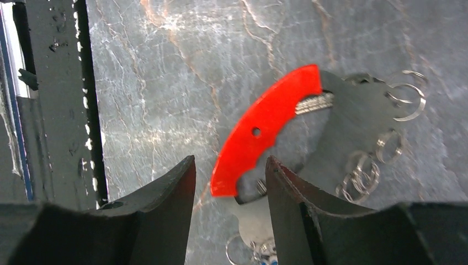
Is 'go right' good advice for getting the gripper to the toothed metal blade, judging by the camera view? Yes
If a marble started at the toothed metal blade and rolled straight toward the right edge of the photo, would it cross the photo's centre line? No
